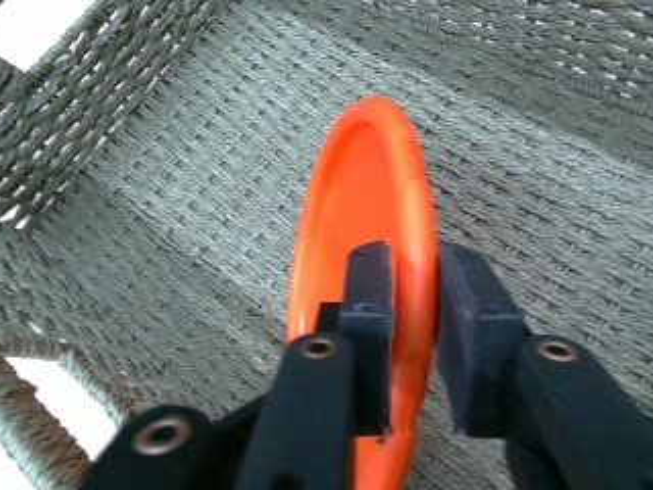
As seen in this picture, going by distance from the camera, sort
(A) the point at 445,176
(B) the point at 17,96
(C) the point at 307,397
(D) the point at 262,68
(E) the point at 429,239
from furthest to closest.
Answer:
(D) the point at 262,68 → (B) the point at 17,96 → (A) the point at 445,176 → (E) the point at 429,239 → (C) the point at 307,397

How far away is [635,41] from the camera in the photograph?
0.605 feet

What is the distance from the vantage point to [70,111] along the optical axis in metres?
0.284

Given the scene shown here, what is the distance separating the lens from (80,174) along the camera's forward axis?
313 millimetres

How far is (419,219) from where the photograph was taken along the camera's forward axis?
3.75 inches

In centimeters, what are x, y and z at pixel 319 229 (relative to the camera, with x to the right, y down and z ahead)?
(-0.3, -0.7, 20.9)

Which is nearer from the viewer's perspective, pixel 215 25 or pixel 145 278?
pixel 145 278

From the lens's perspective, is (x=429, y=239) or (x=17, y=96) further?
(x=17, y=96)

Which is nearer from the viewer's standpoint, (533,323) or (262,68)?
(533,323)

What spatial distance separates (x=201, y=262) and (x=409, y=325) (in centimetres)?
19.7

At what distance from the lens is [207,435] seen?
5.9cm

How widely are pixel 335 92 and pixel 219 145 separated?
0.266ft

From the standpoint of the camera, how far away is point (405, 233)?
0.095m

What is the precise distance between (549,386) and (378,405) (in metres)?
0.029

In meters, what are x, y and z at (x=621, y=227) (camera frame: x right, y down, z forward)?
(0.142, -0.008, 0.200)

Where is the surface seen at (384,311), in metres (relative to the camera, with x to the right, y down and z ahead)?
(0.010, 0.012, 0.077)

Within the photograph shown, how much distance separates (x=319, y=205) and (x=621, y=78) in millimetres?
162

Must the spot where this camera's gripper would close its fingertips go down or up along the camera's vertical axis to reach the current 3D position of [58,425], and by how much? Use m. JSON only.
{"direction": "down", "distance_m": 0.045}

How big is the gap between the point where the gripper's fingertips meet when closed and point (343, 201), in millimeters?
94

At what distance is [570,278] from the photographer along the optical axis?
20.1 cm

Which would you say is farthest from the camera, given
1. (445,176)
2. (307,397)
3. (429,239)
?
(445,176)

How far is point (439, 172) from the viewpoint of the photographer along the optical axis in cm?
23.8

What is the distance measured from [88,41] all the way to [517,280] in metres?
0.275

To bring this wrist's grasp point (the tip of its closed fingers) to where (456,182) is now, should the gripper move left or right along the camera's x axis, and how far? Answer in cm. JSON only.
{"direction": "right", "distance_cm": 5.1}

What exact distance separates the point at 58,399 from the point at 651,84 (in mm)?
361

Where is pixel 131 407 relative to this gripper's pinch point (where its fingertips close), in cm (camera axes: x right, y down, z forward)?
(-9.5, 5.5, 6.9)

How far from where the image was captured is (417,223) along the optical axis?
9.5cm
